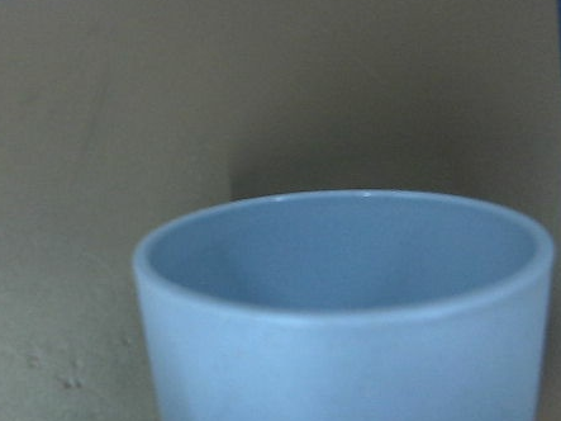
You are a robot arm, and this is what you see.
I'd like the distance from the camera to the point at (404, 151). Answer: Approximately 153 millimeters.
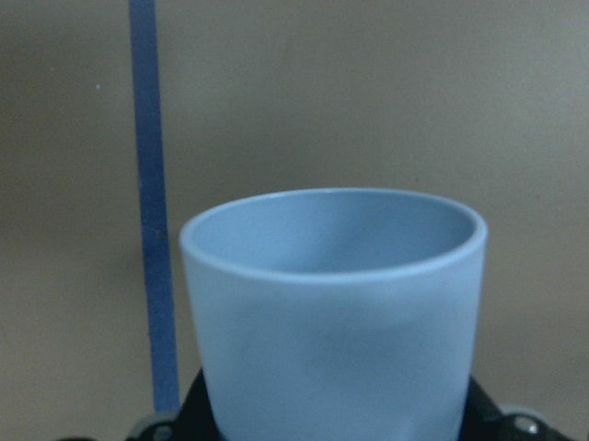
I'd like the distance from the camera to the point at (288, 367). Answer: Approximately 97 millimeters.
